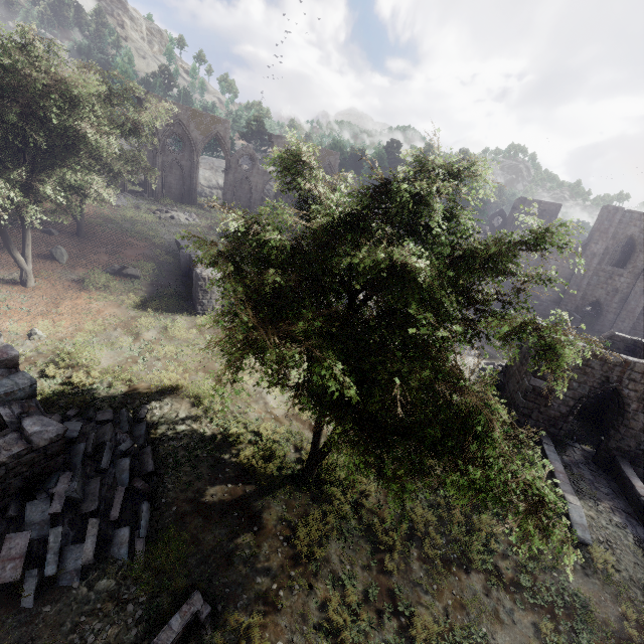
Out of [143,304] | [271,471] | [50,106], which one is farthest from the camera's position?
[143,304]

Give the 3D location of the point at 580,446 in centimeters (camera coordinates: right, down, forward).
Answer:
(1313, 632, 1638)

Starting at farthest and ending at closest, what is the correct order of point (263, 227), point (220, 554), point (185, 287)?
point (185, 287) → point (220, 554) → point (263, 227)

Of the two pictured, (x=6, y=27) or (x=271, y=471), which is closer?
(x=271, y=471)

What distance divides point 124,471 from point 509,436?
9523mm

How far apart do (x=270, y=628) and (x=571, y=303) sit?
117ft

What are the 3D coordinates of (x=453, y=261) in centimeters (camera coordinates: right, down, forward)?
(263, -122, 644)

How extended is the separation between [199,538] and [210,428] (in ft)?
12.0

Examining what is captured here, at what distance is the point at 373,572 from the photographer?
28.5 ft

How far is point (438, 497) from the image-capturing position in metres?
11.1

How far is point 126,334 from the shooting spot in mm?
14539

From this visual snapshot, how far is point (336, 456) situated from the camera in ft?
39.0

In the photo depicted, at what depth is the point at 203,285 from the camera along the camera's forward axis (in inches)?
674

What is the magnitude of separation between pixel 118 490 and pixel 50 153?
13.2m

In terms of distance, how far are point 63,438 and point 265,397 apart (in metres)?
7.02

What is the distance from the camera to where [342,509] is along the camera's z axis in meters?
10.0

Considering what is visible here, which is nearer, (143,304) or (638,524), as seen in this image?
(638,524)

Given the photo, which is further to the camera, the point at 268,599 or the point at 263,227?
the point at 268,599

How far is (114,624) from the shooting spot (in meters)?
6.48

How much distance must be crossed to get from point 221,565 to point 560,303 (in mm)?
35589

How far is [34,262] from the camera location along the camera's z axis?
55.6ft

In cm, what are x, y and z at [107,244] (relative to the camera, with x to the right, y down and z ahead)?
(-1434, -521, 2150)

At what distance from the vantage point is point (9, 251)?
555 inches
